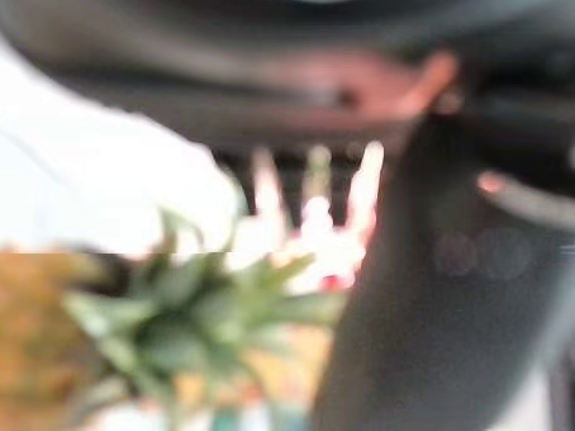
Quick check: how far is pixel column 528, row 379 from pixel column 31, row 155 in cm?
Roughly 31.2 centimetres.
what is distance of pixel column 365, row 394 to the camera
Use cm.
Roughly 6.6 centimetres.
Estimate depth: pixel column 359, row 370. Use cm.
Roughly 6.6 centimetres.
